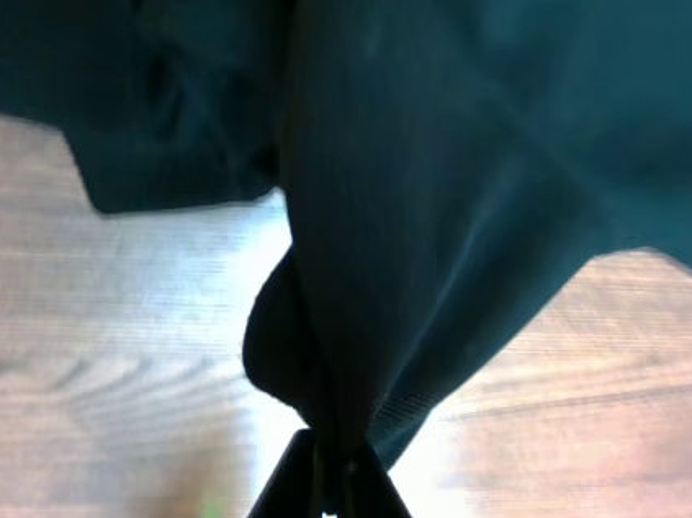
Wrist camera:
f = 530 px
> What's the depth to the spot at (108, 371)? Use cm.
27.1 centimetres
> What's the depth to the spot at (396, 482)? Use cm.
34.9 centimetres
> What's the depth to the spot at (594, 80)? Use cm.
22.2 centimetres
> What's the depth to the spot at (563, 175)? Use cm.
24.1 centimetres
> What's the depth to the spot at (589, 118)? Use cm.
23.1 centimetres
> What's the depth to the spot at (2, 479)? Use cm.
30.3 centimetres
